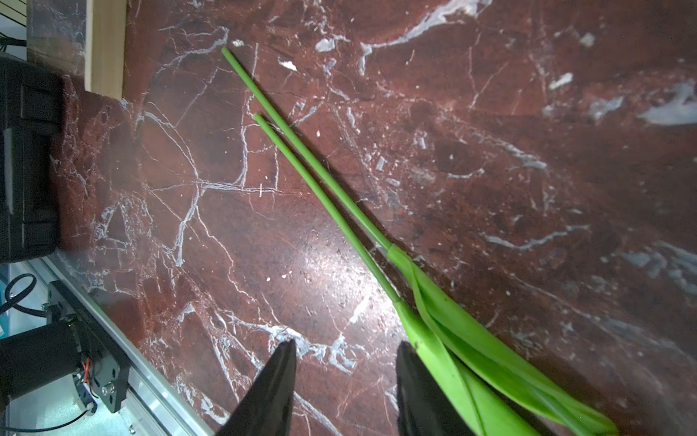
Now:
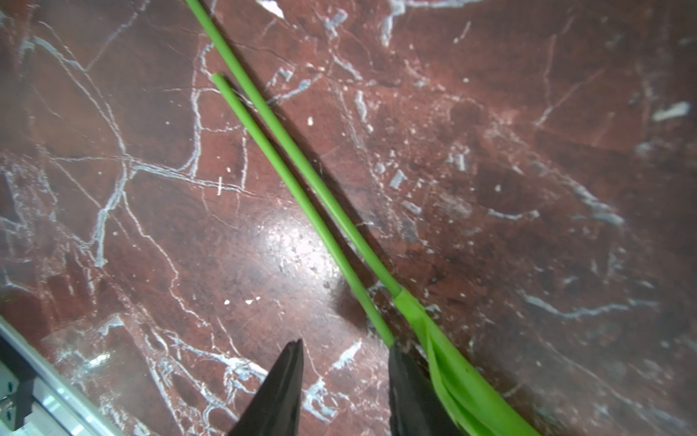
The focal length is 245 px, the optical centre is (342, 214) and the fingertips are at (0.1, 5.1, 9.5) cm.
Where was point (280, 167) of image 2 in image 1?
[300, 169]
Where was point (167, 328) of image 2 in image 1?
[225, 309]
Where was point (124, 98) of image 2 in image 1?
[198, 141]
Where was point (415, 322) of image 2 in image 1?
[406, 272]
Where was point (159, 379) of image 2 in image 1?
[220, 354]
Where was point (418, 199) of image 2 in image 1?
[397, 175]
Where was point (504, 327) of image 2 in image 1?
[475, 265]
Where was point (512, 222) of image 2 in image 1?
[466, 180]
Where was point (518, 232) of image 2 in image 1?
[471, 187]
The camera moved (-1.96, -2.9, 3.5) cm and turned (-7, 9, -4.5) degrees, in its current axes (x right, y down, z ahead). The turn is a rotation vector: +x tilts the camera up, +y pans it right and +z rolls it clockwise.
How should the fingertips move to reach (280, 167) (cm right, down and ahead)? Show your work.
Match in image 1: (300, 169)
Lens distortion: small
With the camera's turn undone = (300, 169) rotated by (7, -9, 4.5) degrees = (262, 130)
Disparity in y = 130 - 167 = -37 px
Pixels from centre = 130 - 214 = -84 px
Depth = (focal length * move down - pixels from centre * move ahead) / disparity = (245 * (-2.9) - (-84) * 3.5) / (-37) = (-710.5 - (-294)) / (-37) = -416.5 / (-37) = 11.3 cm
Right of the camera ~ -2.8 cm
Down from the camera ~ -2.0 cm
From the fingertips = (right, down, depth) - fingertips = (-2.8, -2.0, 11.3) - (0.1, 5.1, 9.5) = (-2.9, -7.1, 1.8) cm
Between the fingers? no
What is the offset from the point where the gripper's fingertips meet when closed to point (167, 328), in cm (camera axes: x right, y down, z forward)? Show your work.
Match in image 1: (225, 309)
Lens distortion: small
With the camera's turn undone = (225, 309) rotated by (7, -9, 4.5) degrees = (173, 272)
Disparity in y = 272 - 328 = -56 px
Pixels from centre = 272 - 214 = 58 px
Depth = (focal length * move down - pixels from centre * move ahead) / disparity = (245 * (-2.9) - 58 * 3.5) / (-56) = (-710.5 - 203) / (-56) = -913.5 / (-56) = 16.3 cm
Right of the camera ~ -11.6 cm
Down from the camera ~ 7.1 cm
From the fingertips = (right, down, depth) - fingertips = (-11.6, 7.1, 16.3) - (0.1, 5.1, 9.5) = (-11.7, 2.0, 6.8) cm
Between the fingers? no
